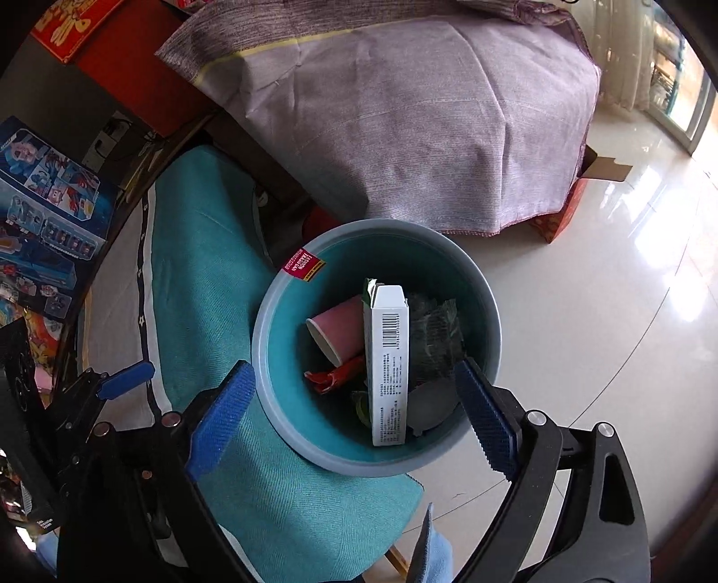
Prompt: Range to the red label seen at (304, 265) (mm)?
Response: Maybe 282 mm.

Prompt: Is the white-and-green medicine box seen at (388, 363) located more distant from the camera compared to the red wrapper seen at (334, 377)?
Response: Nope.

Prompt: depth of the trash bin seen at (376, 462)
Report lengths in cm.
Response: Roughly 19.4 cm.

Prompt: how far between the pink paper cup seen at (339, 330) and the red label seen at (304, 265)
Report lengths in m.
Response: Roughly 0.078 m.

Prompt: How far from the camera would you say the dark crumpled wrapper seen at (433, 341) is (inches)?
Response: Maybe 10.5 in.

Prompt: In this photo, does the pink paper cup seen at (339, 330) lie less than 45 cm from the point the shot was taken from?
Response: Yep.

